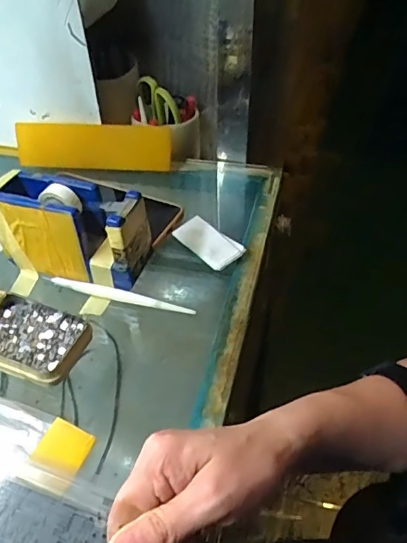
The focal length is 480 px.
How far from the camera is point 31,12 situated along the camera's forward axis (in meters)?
0.496

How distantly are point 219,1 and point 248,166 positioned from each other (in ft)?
0.566

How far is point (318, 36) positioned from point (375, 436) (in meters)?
0.708

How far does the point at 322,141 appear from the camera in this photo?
1259 millimetres

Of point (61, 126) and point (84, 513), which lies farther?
point (61, 126)

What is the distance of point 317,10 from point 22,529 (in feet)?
2.420

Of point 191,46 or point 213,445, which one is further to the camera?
point 191,46

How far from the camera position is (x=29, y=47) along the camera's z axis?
1.736 ft

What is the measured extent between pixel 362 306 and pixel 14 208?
5.547 feet

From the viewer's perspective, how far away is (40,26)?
50.6 cm

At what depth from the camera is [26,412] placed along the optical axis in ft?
1.086

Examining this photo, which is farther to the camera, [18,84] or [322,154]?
[322,154]

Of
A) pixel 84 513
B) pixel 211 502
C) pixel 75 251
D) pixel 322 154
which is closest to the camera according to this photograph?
pixel 211 502

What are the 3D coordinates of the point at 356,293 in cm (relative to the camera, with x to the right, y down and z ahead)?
(61.1, 9.1, 192.8)

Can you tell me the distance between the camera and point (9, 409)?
0.330 meters

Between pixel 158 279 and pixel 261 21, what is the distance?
15.39 inches

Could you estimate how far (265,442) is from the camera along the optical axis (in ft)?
0.881

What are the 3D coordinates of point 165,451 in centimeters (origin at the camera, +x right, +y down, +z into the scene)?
(-2.0, 9.5, 24.8)

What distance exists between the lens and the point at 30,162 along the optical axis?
1.953ft

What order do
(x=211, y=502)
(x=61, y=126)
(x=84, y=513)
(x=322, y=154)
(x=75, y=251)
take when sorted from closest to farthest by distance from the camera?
(x=211, y=502), (x=84, y=513), (x=75, y=251), (x=61, y=126), (x=322, y=154)

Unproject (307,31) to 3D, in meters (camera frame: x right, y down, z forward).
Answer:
(0.160, -0.366, 0.759)

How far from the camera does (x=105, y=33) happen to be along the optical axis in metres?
0.656

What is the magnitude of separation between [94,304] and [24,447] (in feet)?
0.457
